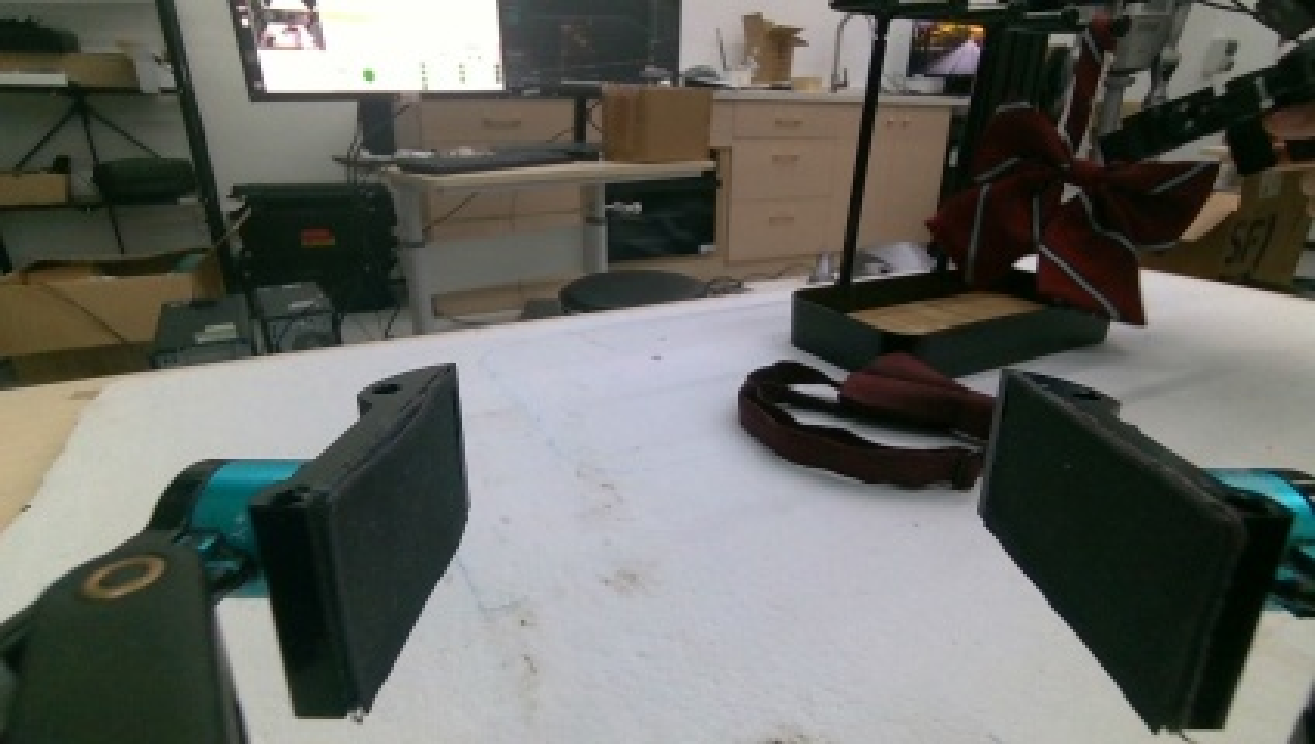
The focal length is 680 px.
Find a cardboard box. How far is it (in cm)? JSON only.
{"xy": [655, 116], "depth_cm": 161.6}
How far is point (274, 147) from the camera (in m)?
2.62
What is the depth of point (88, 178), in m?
2.36
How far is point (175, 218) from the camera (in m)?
2.44
